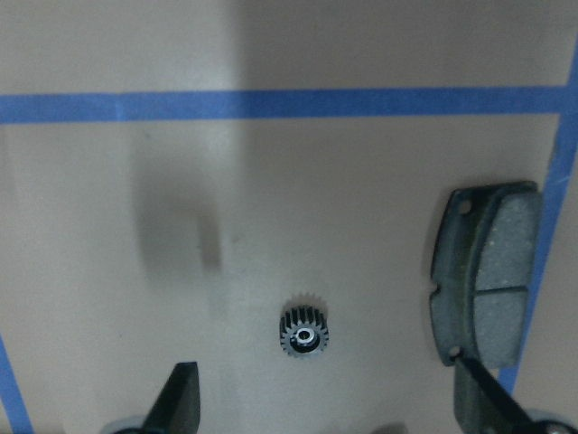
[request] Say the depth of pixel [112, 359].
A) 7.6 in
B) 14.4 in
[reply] A
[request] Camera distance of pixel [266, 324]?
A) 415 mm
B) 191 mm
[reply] B
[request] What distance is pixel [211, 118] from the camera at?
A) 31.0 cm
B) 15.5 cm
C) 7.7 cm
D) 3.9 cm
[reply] B
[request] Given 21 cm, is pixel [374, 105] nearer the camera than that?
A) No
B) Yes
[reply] B
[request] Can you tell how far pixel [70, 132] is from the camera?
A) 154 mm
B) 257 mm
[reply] A
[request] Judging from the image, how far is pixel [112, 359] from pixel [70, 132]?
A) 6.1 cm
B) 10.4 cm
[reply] B
